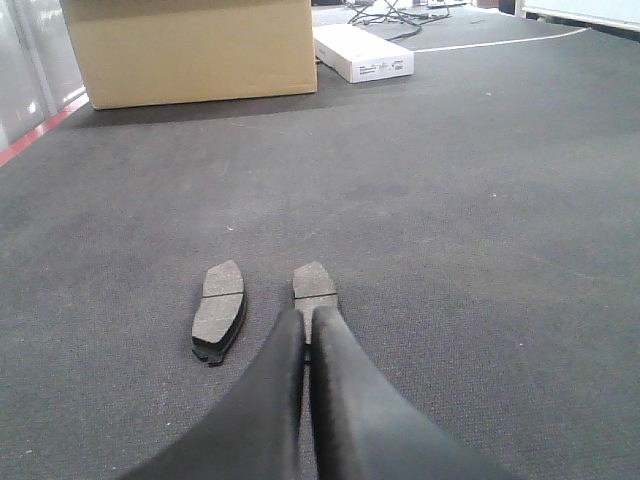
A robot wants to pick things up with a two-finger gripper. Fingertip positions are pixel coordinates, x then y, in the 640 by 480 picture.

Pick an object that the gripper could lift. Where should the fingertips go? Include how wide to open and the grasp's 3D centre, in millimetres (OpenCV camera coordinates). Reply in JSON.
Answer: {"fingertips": [[189, 311], [260, 304]], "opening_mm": 56, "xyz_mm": [-66, 71, 392]}

